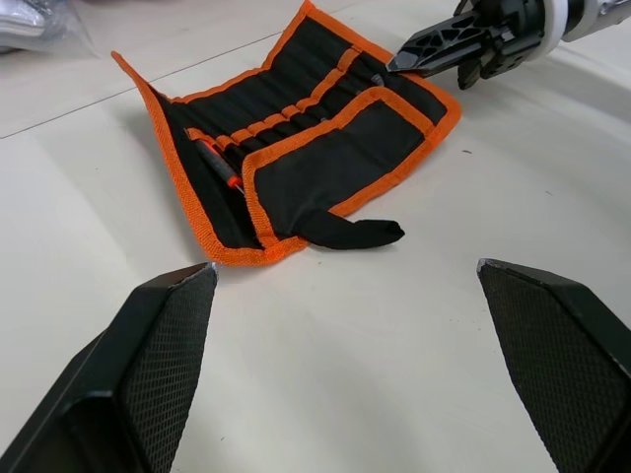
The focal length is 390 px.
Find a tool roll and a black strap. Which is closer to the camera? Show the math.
Tool roll: at (320, 130), depth ~ 27.1 cm
Black strap: at (320, 227), depth ~ 22.8 cm
Depths: 22.8 < 27.1
Answer: black strap
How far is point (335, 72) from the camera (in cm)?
30.3
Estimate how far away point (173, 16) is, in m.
0.40
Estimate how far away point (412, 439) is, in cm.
15.6
